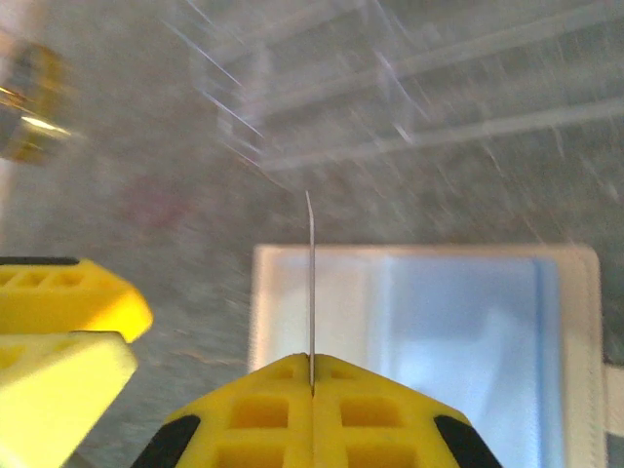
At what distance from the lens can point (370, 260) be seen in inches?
7.39

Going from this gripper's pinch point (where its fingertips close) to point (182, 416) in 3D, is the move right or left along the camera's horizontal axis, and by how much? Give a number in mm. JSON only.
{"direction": "left", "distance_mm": 23}

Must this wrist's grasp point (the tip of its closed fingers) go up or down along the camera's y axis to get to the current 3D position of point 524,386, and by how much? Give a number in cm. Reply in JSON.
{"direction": "down", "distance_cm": 2.4}

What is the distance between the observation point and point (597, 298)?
0.447ft

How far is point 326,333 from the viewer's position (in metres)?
0.194

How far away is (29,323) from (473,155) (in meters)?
0.184

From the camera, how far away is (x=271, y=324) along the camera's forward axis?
8.53 inches

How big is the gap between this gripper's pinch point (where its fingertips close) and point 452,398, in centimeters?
9.0

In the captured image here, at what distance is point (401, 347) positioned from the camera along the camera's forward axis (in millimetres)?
171

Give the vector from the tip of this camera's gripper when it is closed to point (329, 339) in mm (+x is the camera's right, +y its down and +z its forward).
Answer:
(6, 20, 99)

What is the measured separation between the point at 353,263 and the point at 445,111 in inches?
3.34

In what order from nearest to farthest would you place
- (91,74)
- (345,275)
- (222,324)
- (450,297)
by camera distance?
(450,297)
(345,275)
(222,324)
(91,74)

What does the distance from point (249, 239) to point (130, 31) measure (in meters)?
0.277

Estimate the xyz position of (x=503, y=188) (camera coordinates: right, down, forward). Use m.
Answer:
(0.079, -0.018, 0.159)

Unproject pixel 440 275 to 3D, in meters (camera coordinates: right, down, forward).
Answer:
(0.054, 0.019, 0.166)

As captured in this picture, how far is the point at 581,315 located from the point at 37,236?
20.24 inches

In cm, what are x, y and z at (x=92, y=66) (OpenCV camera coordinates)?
(-24.3, -17.8, 41.1)

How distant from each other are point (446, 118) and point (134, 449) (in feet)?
1.010

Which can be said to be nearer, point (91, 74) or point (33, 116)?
point (91, 74)

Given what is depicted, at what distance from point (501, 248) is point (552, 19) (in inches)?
3.83

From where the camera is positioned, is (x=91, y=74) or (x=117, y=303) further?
(x=91, y=74)

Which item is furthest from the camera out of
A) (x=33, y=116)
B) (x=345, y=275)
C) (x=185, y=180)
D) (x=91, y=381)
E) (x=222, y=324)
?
(x=33, y=116)

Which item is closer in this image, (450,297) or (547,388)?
(547,388)

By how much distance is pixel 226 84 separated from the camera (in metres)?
0.273

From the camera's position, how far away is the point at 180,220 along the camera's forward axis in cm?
28.3

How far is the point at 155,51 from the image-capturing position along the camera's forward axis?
1.109 feet

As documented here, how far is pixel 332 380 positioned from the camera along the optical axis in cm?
7.6
